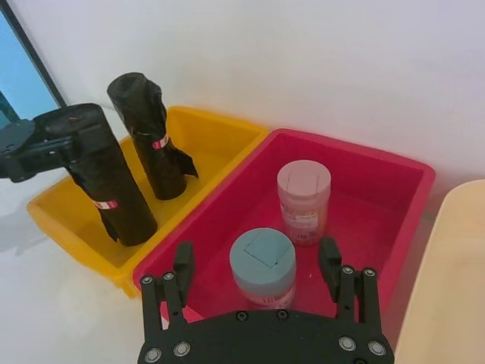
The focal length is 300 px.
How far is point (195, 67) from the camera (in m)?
0.41
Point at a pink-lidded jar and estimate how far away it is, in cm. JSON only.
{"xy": [304, 180], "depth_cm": 27.6}
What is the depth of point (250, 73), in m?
0.36
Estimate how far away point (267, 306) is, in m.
0.23
